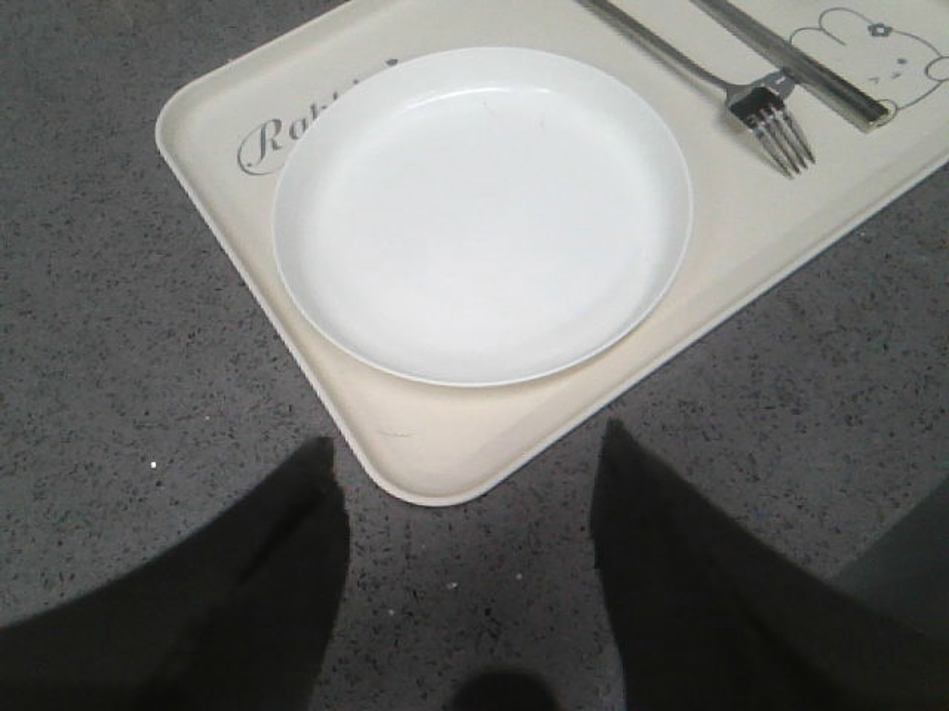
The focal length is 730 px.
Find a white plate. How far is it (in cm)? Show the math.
Pixel: (482, 211)
Endpoints: (275, 217), (691, 217)
Apparent size = 691 - 275 = 416 px
Real size ≈ 18.4 cm
Distance from the camera = focal length * real size / apparent size = 730 * 18.4 / 416 = 32.3 cm
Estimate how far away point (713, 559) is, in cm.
8.1
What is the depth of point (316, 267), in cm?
32.7
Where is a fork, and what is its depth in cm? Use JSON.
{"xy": [756, 102], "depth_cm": 34.0}
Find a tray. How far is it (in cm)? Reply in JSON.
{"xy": [436, 445], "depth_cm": 28.8}
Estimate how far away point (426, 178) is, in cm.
35.2
